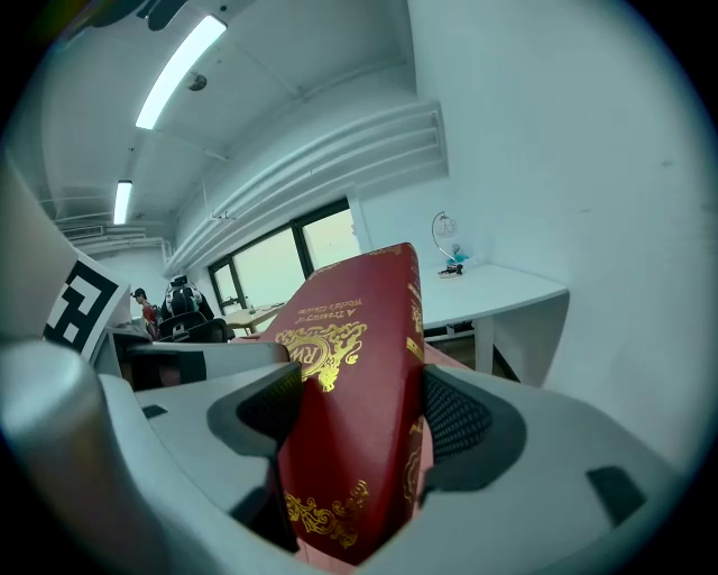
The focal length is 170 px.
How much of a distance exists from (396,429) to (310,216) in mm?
2309

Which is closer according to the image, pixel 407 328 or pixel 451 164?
pixel 407 328

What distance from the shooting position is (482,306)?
1.590ft

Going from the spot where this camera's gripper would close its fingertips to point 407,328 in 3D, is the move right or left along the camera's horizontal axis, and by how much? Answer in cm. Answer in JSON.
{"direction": "right", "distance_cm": 3.5}

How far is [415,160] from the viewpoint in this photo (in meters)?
1.405

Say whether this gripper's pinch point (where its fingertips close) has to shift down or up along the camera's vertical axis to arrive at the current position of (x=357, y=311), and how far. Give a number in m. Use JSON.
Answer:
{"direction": "up", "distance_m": 0.032}

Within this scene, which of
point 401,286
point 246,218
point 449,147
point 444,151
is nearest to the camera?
point 401,286

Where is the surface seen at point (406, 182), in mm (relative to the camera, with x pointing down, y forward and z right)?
(-969, 1477, 442)

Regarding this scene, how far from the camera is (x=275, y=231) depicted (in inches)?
89.39

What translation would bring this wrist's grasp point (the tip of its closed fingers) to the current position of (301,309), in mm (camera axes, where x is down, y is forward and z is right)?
(-29, 35, -45)

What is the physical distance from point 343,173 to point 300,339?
193.1 centimetres

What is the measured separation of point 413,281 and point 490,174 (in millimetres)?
1044

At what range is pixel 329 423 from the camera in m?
0.070

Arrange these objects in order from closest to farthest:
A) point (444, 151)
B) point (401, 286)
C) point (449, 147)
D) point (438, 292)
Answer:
1. point (401, 286)
2. point (438, 292)
3. point (449, 147)
4. point (444, 151)

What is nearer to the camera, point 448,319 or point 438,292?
point 448,319

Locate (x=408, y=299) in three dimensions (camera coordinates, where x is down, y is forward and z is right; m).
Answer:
(0.011, 0.112, 0.032)

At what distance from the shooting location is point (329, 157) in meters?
1.352

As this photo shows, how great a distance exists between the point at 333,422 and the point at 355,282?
0.100 metres

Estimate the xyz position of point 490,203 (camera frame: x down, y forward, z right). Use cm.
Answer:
(-46.0, 79.7, 76.0)

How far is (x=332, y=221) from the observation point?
6.700ft

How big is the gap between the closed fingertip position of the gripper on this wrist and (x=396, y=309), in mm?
47

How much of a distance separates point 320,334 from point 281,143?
7.823ft

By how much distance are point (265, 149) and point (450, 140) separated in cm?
205.8

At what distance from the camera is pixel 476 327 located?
59.2 centimetres

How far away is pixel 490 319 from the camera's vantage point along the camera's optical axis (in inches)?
21.60

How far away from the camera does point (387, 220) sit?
159.6 cm

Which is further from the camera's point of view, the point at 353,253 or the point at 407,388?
the point at 353,253
